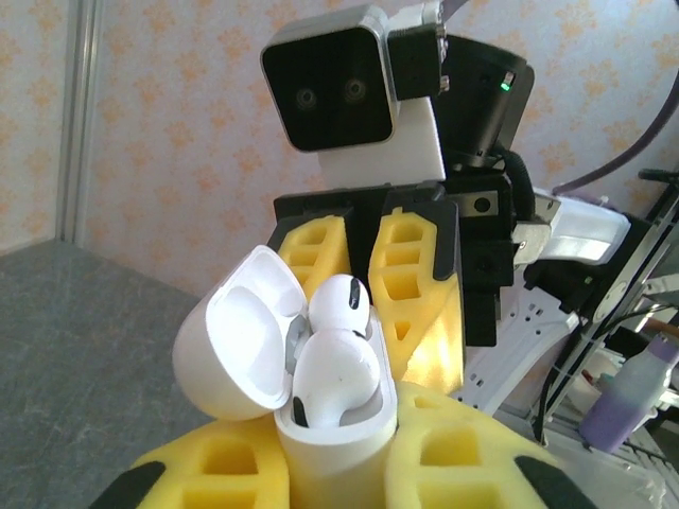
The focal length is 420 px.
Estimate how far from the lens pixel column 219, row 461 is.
The depth is 70 millimetres.
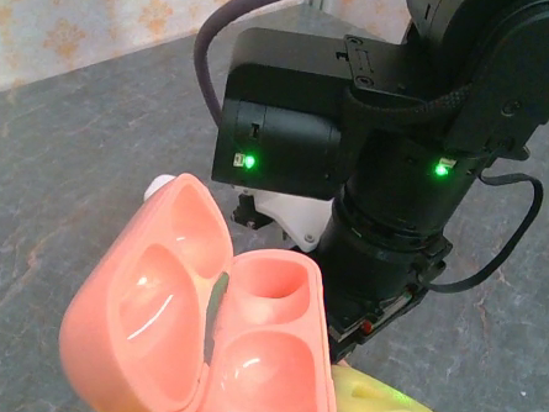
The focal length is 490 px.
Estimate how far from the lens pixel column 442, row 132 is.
The depth is 190 millimetres.
